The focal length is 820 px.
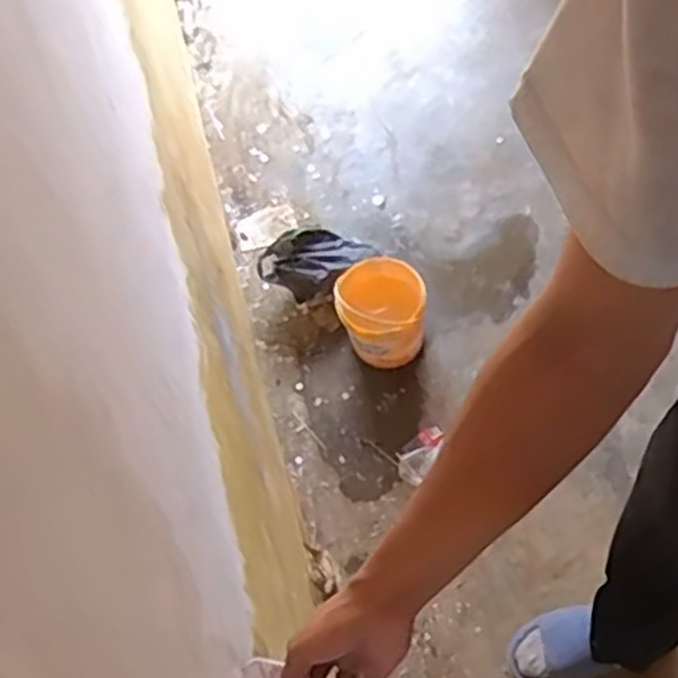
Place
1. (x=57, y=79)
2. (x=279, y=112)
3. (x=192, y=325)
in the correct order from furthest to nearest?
(x=279, y=112) → (x=192, y=325) → (x=57, y=79)

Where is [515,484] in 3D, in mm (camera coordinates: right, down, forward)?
(111, 91, 490)

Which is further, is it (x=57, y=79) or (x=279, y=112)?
(x=279, y=112)

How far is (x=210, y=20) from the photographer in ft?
6.433

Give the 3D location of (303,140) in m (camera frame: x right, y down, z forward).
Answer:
(-0.052, -0.397, 1.774)

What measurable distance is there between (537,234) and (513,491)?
1220 millimetres

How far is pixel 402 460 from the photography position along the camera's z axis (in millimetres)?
1403

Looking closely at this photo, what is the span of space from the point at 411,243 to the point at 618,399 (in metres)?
1.213

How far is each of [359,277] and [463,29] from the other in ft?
2.512

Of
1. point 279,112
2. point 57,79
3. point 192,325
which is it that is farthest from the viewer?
point 279,112

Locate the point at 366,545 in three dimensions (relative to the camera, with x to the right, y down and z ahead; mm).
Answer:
(56, 360, 1392)

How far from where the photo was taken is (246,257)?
1632 mm

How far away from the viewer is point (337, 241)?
159.8 cm

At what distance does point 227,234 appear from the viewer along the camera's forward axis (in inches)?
66.38

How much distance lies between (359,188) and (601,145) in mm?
1391

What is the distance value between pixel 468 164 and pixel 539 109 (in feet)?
4.631

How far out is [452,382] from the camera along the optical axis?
150.7cm

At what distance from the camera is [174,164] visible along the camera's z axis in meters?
1.270

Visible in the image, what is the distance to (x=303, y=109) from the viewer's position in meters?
1.813

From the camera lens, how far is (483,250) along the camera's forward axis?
5.353ft

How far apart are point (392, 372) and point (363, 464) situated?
7.37 inches

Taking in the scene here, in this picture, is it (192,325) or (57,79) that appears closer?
(57,79)
